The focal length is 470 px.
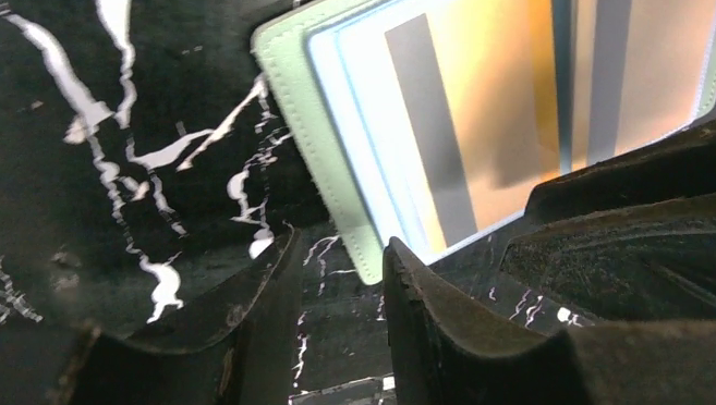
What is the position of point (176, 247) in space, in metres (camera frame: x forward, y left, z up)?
(0.147, 0.057, -0.014)

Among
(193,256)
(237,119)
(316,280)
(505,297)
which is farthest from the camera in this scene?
(505,297)

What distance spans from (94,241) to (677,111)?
8.25 inches

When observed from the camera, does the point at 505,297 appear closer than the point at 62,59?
No

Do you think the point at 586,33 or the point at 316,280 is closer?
the point at 586,33

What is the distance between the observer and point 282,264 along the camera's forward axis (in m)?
0.114

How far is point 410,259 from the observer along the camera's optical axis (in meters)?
0.118

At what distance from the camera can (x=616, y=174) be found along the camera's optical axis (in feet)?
0.433

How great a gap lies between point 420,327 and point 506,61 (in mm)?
97

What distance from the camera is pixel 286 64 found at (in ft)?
0.407

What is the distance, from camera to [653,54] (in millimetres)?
162

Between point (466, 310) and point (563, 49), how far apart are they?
0.334 feet

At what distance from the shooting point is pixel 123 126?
0.120 meters

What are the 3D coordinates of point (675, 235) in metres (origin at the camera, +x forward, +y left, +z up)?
(0.102, -0.068, -0.007)

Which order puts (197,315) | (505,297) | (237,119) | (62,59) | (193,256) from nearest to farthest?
(197,315), (62,59), (237,119), (193,256), (505,297)

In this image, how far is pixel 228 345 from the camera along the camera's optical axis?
0.217 ft

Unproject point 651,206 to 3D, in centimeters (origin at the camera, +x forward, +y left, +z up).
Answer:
(10.8, -6.7, -0.1)

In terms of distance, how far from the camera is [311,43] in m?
0.122

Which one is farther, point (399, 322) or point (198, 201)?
point (198, 201)

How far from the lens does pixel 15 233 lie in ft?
0.414

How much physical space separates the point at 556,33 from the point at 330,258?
0.105 m

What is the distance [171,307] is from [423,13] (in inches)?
4.88

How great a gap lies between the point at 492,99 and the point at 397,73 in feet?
0.114
